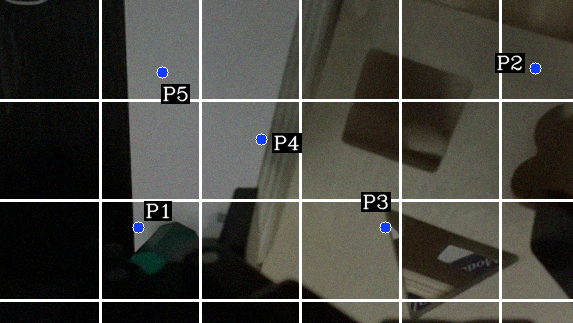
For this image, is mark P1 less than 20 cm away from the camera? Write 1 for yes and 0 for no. 0
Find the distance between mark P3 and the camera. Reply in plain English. I'd say 17.4 cm.
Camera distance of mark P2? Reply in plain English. Estimated at 15.0 cm.
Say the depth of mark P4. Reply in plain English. The camera is 34.6 cm from mark P4.
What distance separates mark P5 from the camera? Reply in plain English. Mark P5 sits about 34.6 cm away.
